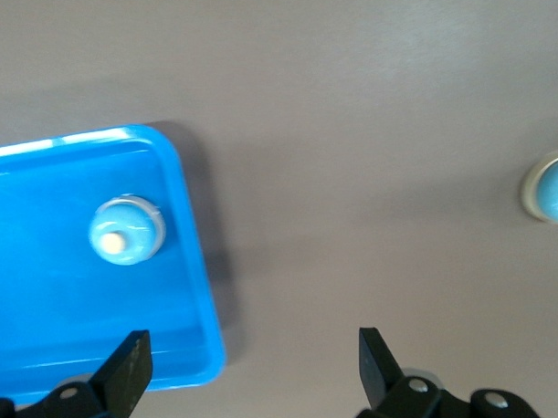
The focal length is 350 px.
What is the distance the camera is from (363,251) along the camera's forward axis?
343mm

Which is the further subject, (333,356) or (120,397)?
(333,356)

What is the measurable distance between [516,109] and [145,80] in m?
0.32

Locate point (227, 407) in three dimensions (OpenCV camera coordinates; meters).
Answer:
(-0.059, 0.227, 0.402)

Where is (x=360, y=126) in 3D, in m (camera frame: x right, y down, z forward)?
(0.071, -0.073, 0.310)

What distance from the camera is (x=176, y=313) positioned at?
367mm

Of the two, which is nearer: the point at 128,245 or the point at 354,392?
the point at 128,245

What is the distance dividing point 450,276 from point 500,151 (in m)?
0.13

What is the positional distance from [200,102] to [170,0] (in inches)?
3.31

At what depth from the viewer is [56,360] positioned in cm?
38.7

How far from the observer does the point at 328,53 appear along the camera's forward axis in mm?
295

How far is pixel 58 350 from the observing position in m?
0.39

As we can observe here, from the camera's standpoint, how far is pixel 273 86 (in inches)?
11.96

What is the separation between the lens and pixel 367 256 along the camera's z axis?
344mm

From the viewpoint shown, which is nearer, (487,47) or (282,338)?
(487,47)

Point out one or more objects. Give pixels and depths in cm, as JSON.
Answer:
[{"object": "bell", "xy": [125, 232], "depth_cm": 30.6}, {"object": "blue tray", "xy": [37, 287], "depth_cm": 36.4}]

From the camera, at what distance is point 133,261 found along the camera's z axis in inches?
12.56
